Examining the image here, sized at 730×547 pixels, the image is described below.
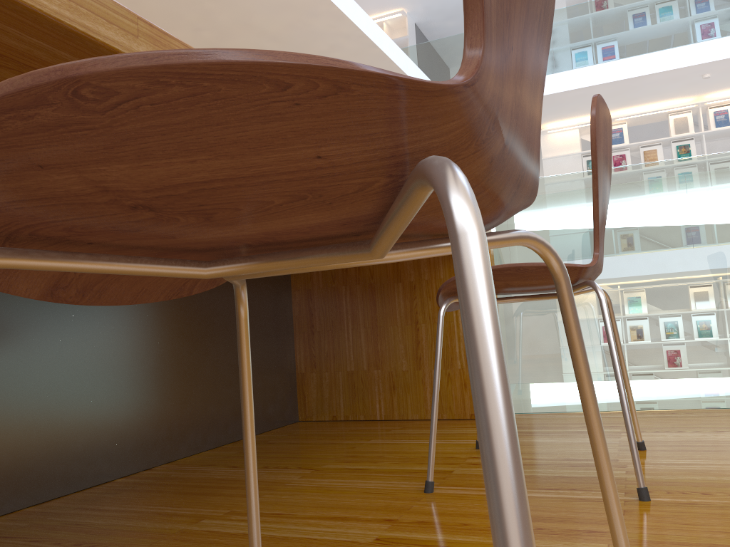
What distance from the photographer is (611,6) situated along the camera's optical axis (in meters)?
6.80

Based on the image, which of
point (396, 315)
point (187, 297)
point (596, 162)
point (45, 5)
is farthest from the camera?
point (396, 315)

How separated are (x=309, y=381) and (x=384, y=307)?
0.39 metres

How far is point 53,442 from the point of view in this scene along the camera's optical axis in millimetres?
1302

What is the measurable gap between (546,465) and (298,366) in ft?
3.70

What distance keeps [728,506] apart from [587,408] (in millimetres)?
646

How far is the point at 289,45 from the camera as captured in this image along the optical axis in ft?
18.7

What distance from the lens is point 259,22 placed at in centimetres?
532

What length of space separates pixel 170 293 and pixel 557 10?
24.6 ft

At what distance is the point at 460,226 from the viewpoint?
0.21 metres

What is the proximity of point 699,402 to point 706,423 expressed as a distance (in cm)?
26

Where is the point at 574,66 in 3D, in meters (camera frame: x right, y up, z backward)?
(2.29, 2.27, -6.92)

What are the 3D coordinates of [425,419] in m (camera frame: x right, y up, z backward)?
(0.20, -0.48, -2.07)

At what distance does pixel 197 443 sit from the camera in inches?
67.6

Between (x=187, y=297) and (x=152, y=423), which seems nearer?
(x=152, y=423)

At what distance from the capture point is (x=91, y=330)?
142 cm

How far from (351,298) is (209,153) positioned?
6.35 feet

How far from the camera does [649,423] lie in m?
1.71

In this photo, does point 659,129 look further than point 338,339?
Yes

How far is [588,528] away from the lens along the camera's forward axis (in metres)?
0.89

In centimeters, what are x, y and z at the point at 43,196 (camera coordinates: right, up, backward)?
(-15, 4, -30)

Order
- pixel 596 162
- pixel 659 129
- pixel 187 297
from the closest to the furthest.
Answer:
pixel 596 162, pixel 187 297, pixel 659 129

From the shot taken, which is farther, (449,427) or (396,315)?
(396,315)
